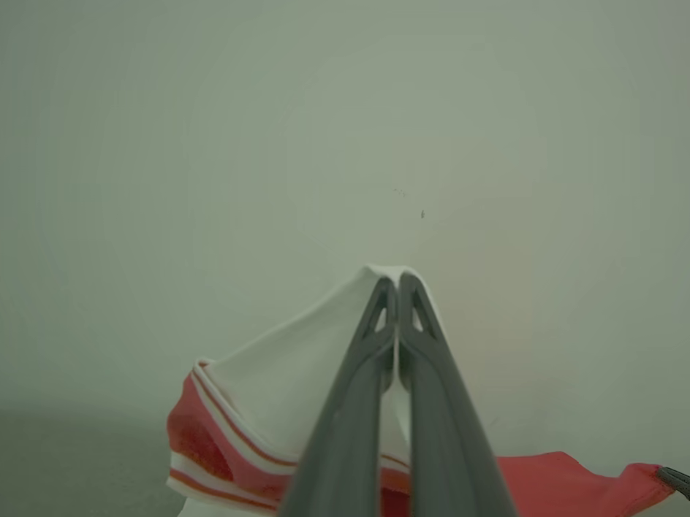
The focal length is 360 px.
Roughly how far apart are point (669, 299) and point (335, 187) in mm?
432

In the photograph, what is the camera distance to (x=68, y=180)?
35.2cm

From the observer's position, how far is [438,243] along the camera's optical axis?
0.366 meters

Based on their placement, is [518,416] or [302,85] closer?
[302,85]

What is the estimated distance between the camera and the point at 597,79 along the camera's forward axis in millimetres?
343

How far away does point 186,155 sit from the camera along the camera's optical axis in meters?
0.351

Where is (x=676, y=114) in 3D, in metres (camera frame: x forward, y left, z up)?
(0.347, -0.375, 0.166)

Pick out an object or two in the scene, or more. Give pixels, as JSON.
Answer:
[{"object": "white sleeve", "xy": [275, 361]}]

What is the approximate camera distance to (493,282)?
1.225 feet

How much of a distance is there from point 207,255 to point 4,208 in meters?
0.188

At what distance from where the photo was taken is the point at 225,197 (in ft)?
1.170

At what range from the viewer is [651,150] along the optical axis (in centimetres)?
35.3

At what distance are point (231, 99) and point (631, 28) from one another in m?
0.424

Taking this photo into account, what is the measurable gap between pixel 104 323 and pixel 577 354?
20.71 inches

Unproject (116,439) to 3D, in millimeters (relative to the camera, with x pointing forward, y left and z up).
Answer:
(290, 181, -145)

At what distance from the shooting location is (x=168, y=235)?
361 mm

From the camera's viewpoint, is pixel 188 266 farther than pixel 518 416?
No
